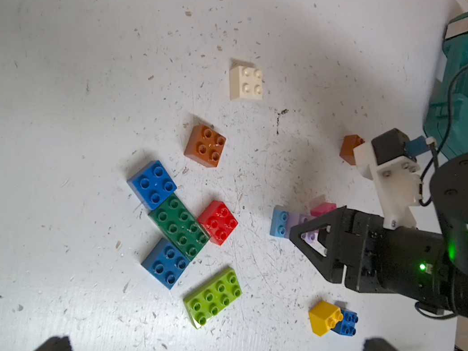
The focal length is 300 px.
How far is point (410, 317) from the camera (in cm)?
54.4
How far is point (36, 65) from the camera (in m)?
0.24
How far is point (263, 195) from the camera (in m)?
0.36
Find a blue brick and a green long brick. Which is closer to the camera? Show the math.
Blue brick: pixel (151, 183), depth ≈ 27.0 cm
Green long brick: pixel (220, 291), depth ≈ 32.0 cm
Depths: 27.0 < 32.0
Closer to the camera: blue brick
